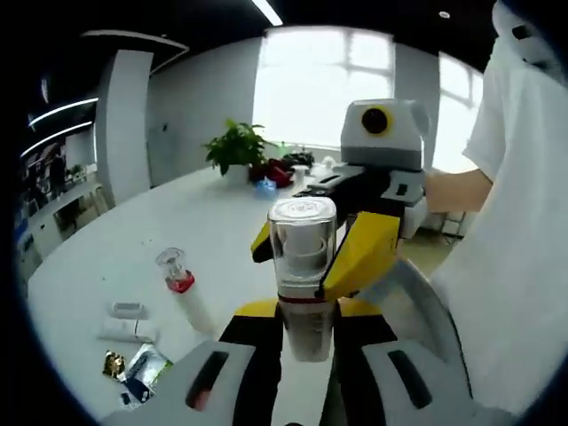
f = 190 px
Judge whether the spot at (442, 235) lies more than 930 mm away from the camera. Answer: Yes
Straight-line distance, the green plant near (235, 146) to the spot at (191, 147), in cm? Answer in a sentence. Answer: Going straight from the green plant near (235, 146) to the spot at (191, 147) covers 207.9 cm.
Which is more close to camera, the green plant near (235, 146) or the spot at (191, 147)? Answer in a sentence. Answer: Looking at the green plant near (235, 146) and the spot at (191, 147), what sits nearer the lens is the green plant near (235, 146).
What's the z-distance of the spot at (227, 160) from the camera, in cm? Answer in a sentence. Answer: Relative to the camera, the spot at (227, 160) sits at a depth of 87.2 cm.
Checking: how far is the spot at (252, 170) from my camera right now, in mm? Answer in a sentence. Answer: The spot at (252, 170) has a depth from the camera of 1026 mm.
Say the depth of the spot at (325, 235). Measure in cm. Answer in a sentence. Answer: From the viewpoint of this photo, the spot at (325, 235) is 7.5 cm away.
